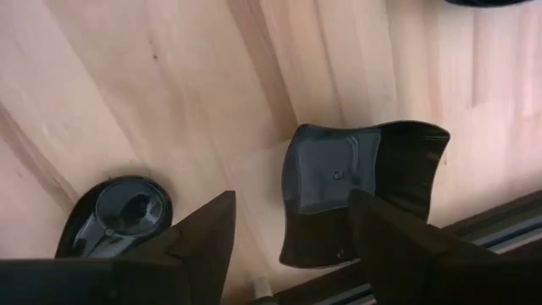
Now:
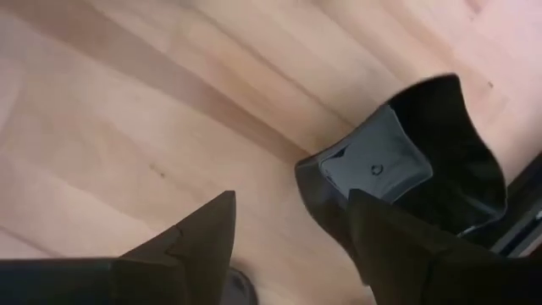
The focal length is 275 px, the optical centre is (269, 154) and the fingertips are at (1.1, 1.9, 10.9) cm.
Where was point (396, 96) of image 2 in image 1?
[394, 123]
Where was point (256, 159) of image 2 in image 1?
[252, 102]
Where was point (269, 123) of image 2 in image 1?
[286, 79]
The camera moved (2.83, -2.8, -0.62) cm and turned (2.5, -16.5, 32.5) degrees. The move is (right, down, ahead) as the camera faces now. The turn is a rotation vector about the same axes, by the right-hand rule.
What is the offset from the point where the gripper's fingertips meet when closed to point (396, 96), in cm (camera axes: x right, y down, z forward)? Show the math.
Same point in image 1: (394, 123)
Lens distortion: small
Corrected for the turn = (394, 123) rotated by (-2.5, 16.5, -32.5) degrees = (458, 33)
Shift in y = 33 - 96 = -63 px
Pixels from centre = 33 - 154 = -121 px
Depth = (focal length · move down - pixels from centre · move ahead) / shift = (275 · (-2.8) - (-121) · (-0.62)) / (-63) = (-770 - 75.02) / (-63) = -845.02 / (-63) = 13.4 cm
Right of the camera = (x - centre x) · depth / focal length = (396 - 269) · 13.4 / 275 = 6.2 cm
Down from the camera = (y - centre y) · depth / focal length = (96 - 154) · 13.4 / 275 = -2.8 cm
Offset = (right, down, depth) - fingertips = (6.2, -2.8, 13.4) - (1.1, 1.9, 10.9) = (5.1, -4.7, 2.5) cm
If I closed now, would that point be between the fingertips? no
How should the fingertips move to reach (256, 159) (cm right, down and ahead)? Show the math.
Same point in image 1: (252, 102)
Lens distortion: small
Corrected for the turn = (252, 102) rotated by (-2.5, 16.5, -32.5) degrees = (305, 109)
Shift in y = 109 - 159 = -50 px
Pixels from centre = 109 - 154 = -45 px
Depth = (focal length · move down - pixels from centre · move ahead) / shift = (275 · (-2.8) - (-45) · (-0.62)) / (-50) = (-770 - 27.9) / (-50) = -797.9 / (-50) = 16.0 cm
Right of the camera = (x - centre x) · depth / focal length = (256 - 269) · 16.0 / 275 = -0.8 cm
Down from the camera = (y - centre y) · depth / focal length = (159 - 154) · 16.0 / 275 = 0.3 cm
Offset = (right, down, depth) - fingertips = (-0.8, 0.3, 16.0) - (1.1, 1.9, 10.9) = (-1.9, -1.6, 5.1) cm
If I closed now, would that point be between the fingertips? no
